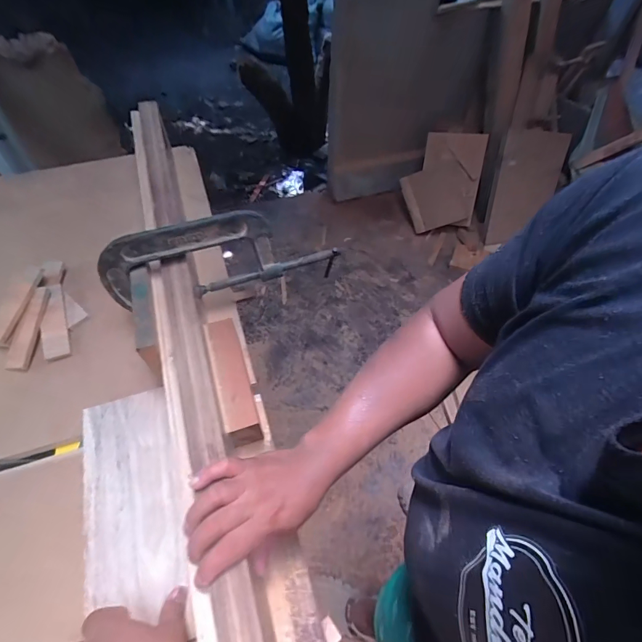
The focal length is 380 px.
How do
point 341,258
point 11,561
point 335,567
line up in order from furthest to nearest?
point 341,258, point 335,567, point 11,561

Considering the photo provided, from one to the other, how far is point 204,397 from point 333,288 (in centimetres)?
147.3

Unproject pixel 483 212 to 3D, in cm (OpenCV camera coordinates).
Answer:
(83.9, -56.2, 195.2)

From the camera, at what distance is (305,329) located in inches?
66.40

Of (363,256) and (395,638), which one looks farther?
(363,256)

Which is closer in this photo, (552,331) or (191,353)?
(552,331)

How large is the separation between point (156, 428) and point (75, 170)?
609mm

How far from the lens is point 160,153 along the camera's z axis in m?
0.680

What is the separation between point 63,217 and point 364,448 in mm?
696

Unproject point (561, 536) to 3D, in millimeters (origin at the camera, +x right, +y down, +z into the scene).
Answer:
(115, 104, 181)

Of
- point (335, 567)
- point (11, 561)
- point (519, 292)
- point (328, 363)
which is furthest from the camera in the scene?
point (328, 363)

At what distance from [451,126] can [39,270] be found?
7.050 ft

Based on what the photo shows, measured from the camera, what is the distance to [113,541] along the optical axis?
43.2 centimetres

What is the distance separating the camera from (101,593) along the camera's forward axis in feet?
1.336

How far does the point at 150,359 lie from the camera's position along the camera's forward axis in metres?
0.468

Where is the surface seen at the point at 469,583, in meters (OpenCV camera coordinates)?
(0.091, 0.161, 0.232)

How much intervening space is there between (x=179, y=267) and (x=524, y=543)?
1.602 feet

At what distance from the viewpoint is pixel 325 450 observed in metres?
0.400

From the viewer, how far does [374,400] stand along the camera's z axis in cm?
42.0

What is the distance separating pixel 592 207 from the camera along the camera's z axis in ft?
0.763

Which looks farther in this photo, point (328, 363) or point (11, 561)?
point (328, 363)

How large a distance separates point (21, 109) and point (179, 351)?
1.367 metres

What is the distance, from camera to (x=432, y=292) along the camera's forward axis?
1835 millimetres
